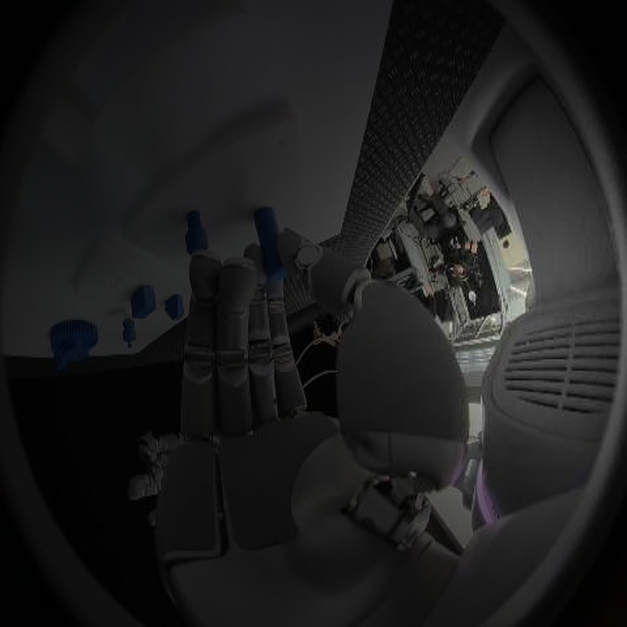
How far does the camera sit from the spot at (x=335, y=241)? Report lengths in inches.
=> ~9.8in
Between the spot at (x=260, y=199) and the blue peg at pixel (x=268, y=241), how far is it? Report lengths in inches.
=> ~1.0in
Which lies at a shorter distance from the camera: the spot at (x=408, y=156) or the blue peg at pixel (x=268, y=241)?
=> the blue peg at pixel (x=268, y=241)
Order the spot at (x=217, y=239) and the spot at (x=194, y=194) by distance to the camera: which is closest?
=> the spot at (x=194, y=194)
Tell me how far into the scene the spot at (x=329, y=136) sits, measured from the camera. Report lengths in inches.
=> ~3.4in
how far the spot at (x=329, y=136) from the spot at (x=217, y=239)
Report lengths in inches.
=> ~3.8in
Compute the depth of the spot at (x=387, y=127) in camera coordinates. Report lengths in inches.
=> ~3.8in
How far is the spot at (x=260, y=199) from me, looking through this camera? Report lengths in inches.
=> ~4.2in
